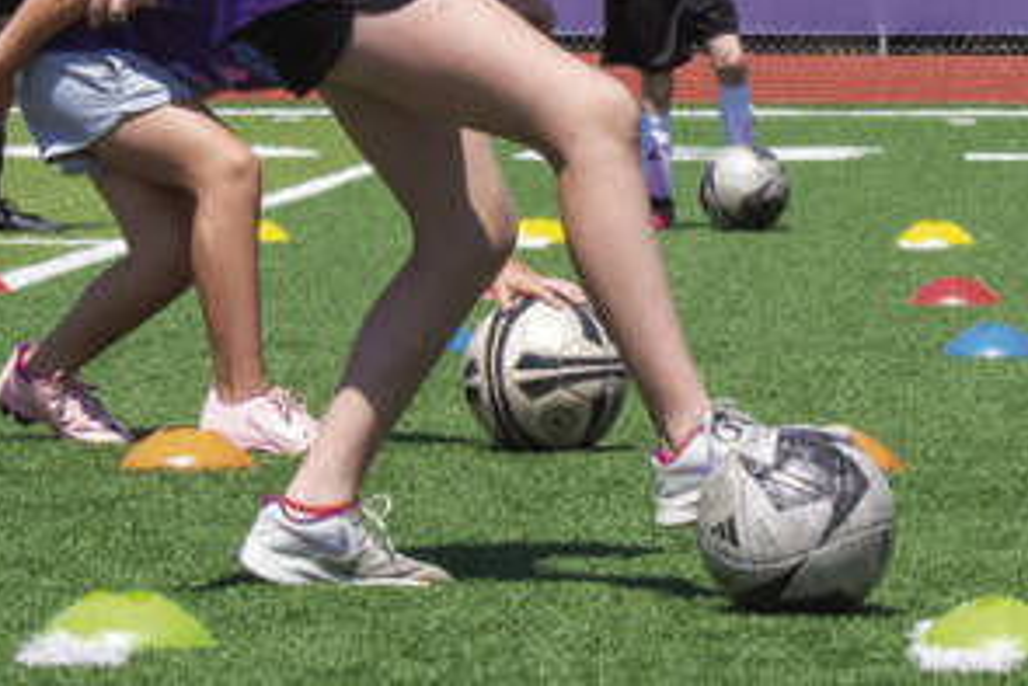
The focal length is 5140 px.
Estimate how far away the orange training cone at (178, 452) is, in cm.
870.9
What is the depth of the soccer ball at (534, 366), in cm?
893.4
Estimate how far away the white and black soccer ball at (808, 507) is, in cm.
644.6
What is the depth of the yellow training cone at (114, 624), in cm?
613.6
